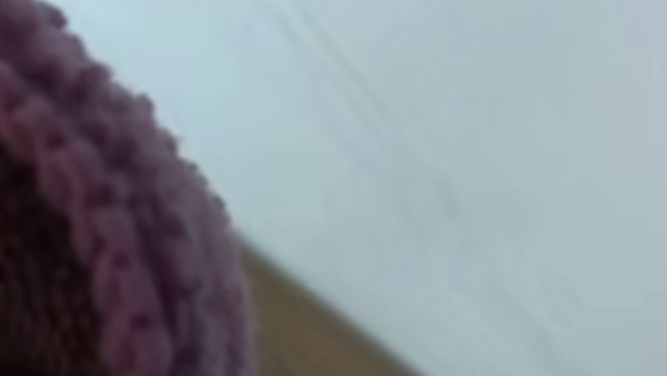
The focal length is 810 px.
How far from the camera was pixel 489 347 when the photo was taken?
0.828 meters

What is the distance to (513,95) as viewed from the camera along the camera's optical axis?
480 millimetres

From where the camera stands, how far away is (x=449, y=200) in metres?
0.589

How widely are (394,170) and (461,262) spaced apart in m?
0.146

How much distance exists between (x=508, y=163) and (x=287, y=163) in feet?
0.457

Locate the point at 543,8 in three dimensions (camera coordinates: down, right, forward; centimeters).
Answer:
(-8.8, 9.9, 41.5)

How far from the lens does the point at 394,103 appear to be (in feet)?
1.615

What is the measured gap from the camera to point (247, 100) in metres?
0.498

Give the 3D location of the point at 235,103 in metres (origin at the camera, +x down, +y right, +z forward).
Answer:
(-0.052, -0.061, 0.499)

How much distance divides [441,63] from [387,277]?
0.287m

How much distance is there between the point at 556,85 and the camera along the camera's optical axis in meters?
0.469

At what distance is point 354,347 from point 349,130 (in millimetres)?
314

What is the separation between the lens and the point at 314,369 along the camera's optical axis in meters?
0.712

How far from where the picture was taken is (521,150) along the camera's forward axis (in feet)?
1.738

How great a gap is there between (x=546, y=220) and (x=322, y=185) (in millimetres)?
155

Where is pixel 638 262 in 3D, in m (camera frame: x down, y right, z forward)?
(0.051, 0.213, 0.651)

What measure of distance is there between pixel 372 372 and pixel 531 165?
332 mm

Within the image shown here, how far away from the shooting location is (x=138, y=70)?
18.56 inches
